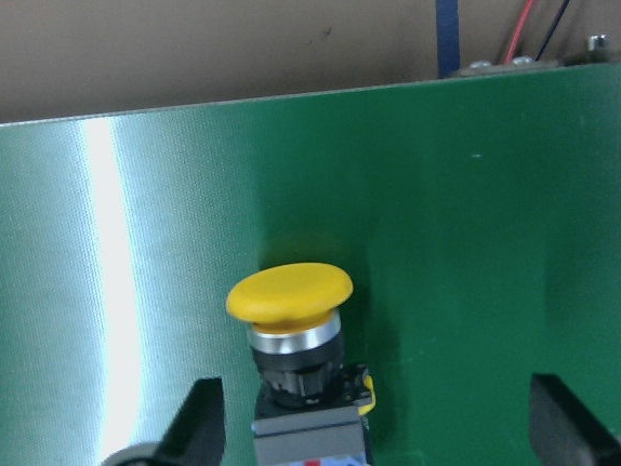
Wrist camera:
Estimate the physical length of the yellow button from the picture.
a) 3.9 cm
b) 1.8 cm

a

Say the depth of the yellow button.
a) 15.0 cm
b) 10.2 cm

a

